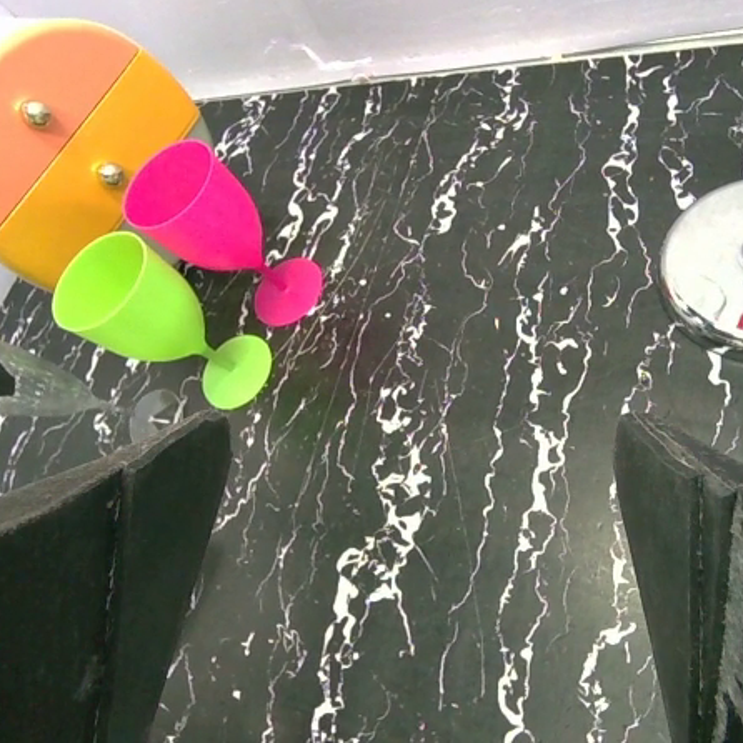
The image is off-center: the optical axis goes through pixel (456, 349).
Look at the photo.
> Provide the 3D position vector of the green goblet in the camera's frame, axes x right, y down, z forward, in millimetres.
(-273, -29, 496)
